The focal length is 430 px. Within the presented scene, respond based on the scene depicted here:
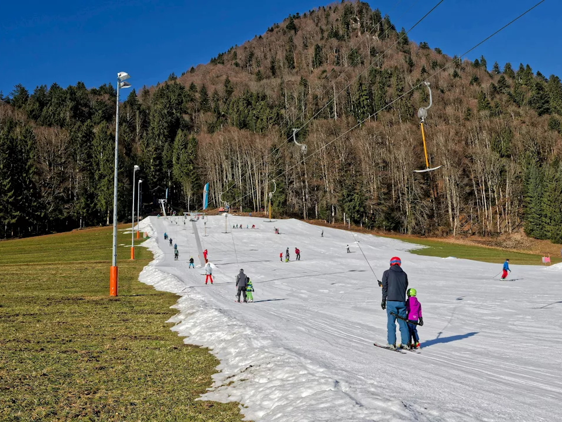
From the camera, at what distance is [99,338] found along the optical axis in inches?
424

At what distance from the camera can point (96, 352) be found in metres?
9.30

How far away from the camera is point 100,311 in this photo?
15461 millimetres

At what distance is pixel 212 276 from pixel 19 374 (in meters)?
23.1

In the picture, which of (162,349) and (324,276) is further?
(324,276)

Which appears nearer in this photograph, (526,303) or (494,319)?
(494,319)

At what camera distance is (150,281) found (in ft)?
89.9

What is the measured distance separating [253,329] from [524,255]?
207ft

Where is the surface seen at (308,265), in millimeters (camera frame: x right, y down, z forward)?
(2608, 5106, 40321)

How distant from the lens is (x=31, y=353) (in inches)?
362

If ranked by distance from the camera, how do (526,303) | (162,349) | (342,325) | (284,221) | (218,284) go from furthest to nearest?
1. (284,221)
2. (218,284)
3. (526,303)
4. (342,325)
5. (162,349)

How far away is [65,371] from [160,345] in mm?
2576

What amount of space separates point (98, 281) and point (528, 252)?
64.3 meters

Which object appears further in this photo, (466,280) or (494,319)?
(466,280)

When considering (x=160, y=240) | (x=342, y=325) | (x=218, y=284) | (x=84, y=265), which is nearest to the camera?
(x=342, y=325)

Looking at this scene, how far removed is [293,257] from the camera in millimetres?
48673

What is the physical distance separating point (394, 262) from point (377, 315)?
6649 mm

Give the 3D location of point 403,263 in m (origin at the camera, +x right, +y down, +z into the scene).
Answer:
(12.15, 5.22, 41.91)

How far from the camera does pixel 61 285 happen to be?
24.3 m

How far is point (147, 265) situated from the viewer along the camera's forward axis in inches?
1496

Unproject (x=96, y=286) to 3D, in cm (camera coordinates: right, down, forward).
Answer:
(-1017, 417, 2456)

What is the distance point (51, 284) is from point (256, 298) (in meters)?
11.7

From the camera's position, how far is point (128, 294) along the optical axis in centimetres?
2140
